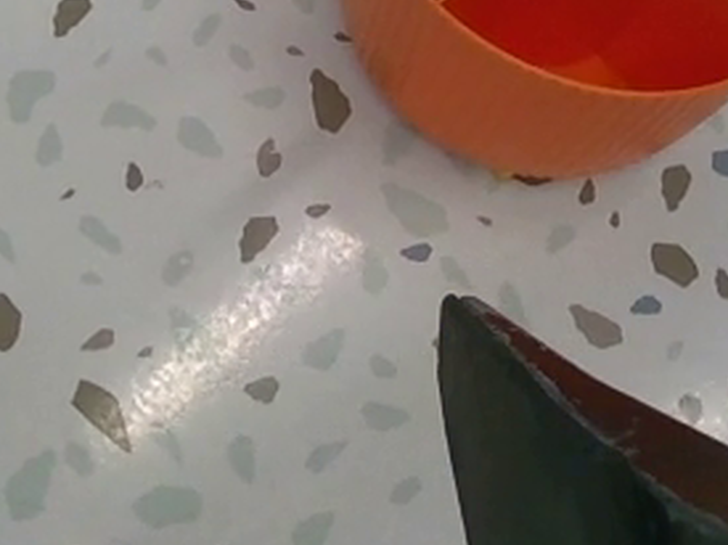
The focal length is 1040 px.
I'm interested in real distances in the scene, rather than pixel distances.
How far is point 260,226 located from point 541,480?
26.2cm

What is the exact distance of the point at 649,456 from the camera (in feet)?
0.30

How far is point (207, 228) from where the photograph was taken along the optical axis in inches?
13.98

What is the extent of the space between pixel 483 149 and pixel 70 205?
0.463 feet

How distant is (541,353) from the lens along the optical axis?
12.3 cm

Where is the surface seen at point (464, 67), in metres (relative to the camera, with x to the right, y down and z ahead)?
(0.029, -0.061, 0.307)

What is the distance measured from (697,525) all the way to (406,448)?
0.917 feet

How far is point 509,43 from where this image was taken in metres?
0.36

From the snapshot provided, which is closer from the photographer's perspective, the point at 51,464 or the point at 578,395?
the point at 578,395

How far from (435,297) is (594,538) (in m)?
0.28

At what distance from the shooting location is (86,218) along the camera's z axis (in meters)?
0.35

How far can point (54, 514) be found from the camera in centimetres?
32.2

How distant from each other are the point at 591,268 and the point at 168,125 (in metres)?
0.16

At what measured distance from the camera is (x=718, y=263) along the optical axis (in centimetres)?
39.8

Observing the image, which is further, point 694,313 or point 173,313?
point 694,313

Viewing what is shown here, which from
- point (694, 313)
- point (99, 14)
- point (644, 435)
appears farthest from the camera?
point (694, 313)

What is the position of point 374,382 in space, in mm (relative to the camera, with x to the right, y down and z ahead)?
(3, 36, 356)

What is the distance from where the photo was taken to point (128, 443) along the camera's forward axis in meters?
0.33

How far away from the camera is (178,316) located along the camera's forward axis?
34.5 centimetres

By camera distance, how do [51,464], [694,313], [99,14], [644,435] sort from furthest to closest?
[694,313] → [99,14] → [51,464] → [644,435]

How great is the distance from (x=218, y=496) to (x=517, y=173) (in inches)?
5.79

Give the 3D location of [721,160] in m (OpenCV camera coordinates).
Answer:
(0.135, -0.044, 0.409)
